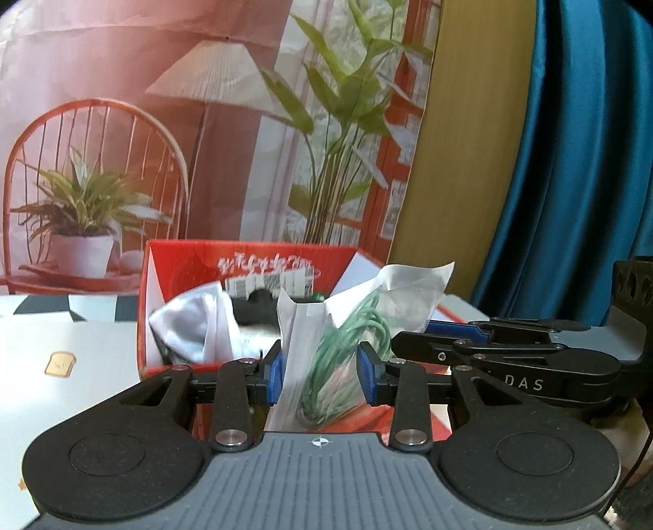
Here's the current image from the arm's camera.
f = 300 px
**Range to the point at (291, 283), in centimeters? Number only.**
41.5

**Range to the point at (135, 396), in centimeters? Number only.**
6.9

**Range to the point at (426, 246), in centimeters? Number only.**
77.4

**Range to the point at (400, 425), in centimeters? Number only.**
6.4

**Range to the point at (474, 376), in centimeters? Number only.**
8.5

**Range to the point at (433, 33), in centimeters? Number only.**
54.0

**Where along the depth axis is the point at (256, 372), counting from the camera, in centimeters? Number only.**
9.9

